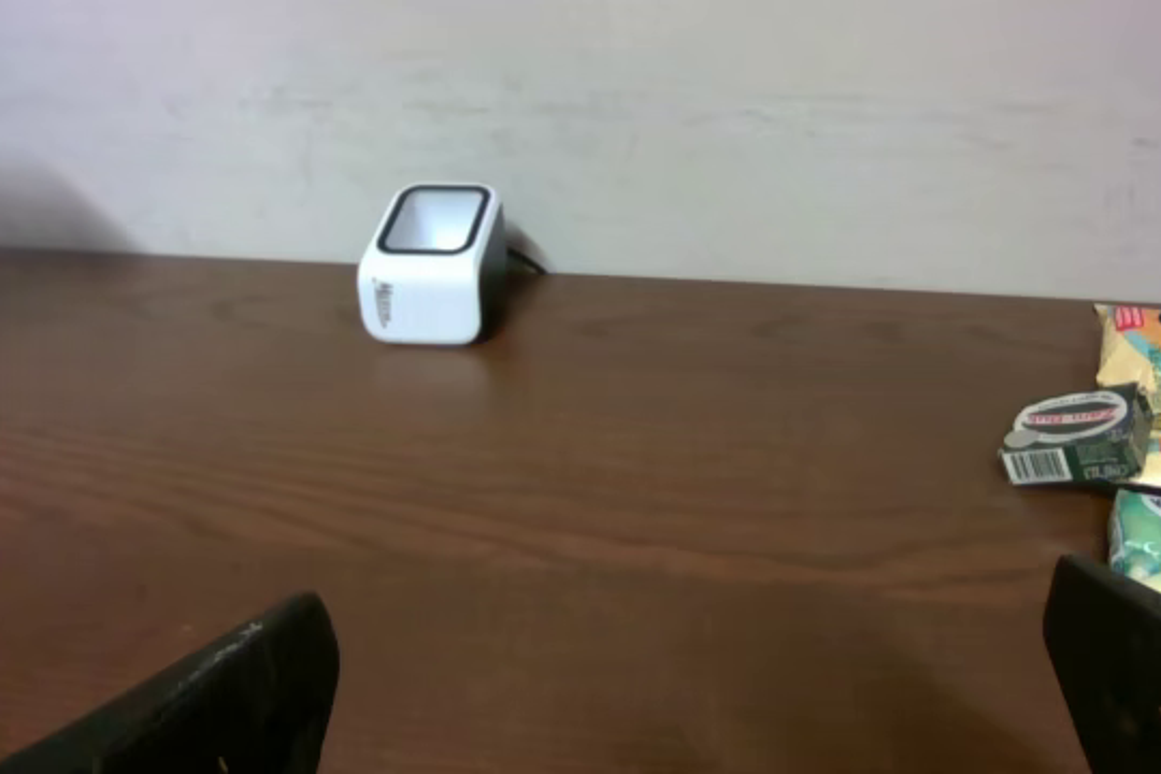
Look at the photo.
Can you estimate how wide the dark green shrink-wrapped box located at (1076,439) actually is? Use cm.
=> Around 4.3 cm, I'd say.
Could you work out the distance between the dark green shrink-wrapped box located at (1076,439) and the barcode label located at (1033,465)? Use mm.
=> I'd say 26 mm.
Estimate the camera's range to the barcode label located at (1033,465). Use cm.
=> I'd say 36.3 cm.
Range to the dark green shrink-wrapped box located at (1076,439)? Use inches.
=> Looks like 13.6 in.
